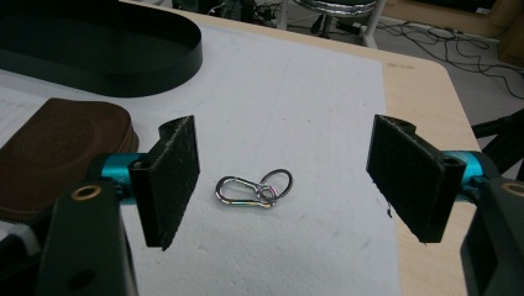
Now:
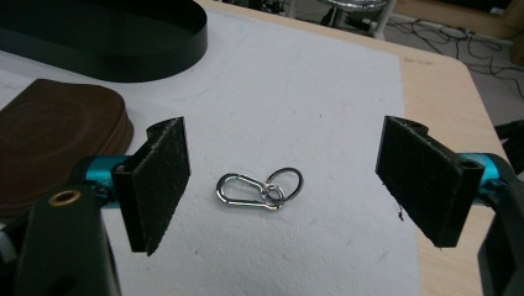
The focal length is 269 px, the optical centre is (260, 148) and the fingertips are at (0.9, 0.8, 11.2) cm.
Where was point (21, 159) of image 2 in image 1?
[42, 171]
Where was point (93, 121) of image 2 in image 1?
[103, 134]
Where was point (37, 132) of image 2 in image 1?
[54, 146]
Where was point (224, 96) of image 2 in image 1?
[220, 107]
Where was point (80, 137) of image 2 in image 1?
[93, 149]
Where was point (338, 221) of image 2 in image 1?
[325, 215]
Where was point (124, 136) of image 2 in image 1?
[131, 146]
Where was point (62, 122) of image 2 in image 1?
[76, 136]
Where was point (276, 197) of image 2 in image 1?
[270, 196]
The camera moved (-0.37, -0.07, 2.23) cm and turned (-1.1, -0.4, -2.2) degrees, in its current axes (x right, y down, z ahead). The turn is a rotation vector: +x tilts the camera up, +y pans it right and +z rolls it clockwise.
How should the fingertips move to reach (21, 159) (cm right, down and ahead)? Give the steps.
In image 1: (42, 171)
Lens distortion: small
Without the rotation = (42, 171) rotated by (1.1, 0.4, 2.2) degrees = (45, 157)
Shift in x = 45 − 21 = 24 px
Pixels from centre = 45 − 260 = -215 px
Depth = (focal length × move right − pixels from centre × move ahead) ÷ shift = (269 × (-0.37) − (-215) × 2.23) ÷ 24 = (-99.53 − (-479.45)) ÷ 24 = 379.92 ÷ 24 = 15.8 cm
Right of the camera ≈ -14.2 cm
Down from the camera ≈ 0.7 cm
From the fingertips = (right, down, depth) − fingertips = (-14.2, 0.7, 15.8) − (0.9, 0.8, 11.2) = (-15.1, -0.1, 4.6) cm
Between the fingers? no
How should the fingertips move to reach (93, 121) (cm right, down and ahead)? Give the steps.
In image 1: (103, 134)
Lens distortion: small
Without the rotation = (103, 134) rotated by (1.1, 0.4, 2.2) degrees = (106, 123)
Shift in x = 106 − 93 = 13 px
Pixels from centre = 106 − 260 = -154 px
Depth = (focal length × move right − pixels from centre × move ahead) ÷ shift = (269 × (-0.37) − (-154) × 2.23) ÷ 13 = (-99.53 − (-343.42)) ÷ 13 = 243.89 ÷ 13 = 18.8 cm
Right of the camera = (x − centre x) × depth ÷ focal length = (93 − 260) × 18.8 ÷ 269 = -11.7 cm
Down from the camera = (y − centre y) × depth ÷ focal length = (121 − 148) × 18.8 ÷ 269 = -1.9 cm
From the fingertips = (right, down, depth) − fingertips = (-11.7, -1.9, 18.8) − (0.9, 0.8, 11.2) = (-12.6, -2.7, 7.6) cm
Between the fingers? no
